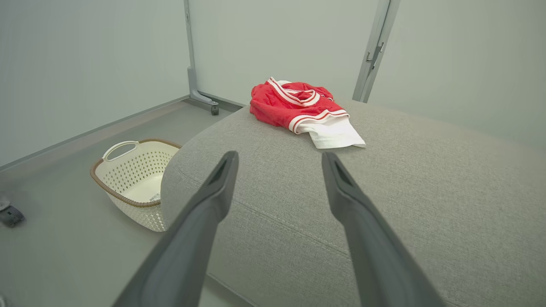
Can you measure the surface at (212,130) to the surface at (373,179)? Measure in millimeters. Return JSON.
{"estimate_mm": 304}
hey which is further back, the surface at (237,99) or the surface at (283,178)
Return JSON.
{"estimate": "surface at (237,99)"}
The surface at (273,53) is how far from the surface at (237,99)? Measure in millimeters. Return JSON.
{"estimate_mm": 330}
